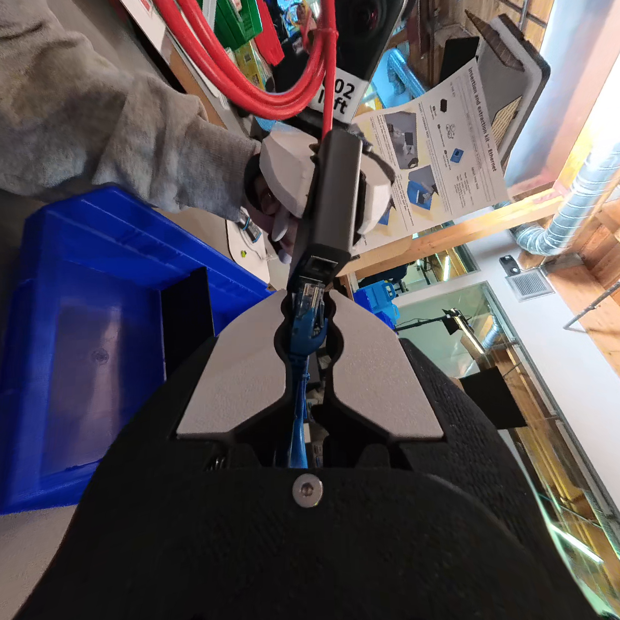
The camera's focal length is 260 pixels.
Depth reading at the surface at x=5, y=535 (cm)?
approx. 16.8 centimeters
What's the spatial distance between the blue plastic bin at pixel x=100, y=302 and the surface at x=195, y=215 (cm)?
approx. 26.2 centimeters
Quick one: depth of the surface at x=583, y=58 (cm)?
approx. 178.4 centimeters
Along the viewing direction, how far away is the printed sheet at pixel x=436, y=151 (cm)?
approx. 59.2 centimeters
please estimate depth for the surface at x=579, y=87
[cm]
approx. 194.2 centimeters
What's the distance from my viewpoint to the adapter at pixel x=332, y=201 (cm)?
approx. 10.2 centimeters
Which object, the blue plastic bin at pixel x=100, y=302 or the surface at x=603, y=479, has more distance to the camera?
the surface at x=603, y=479
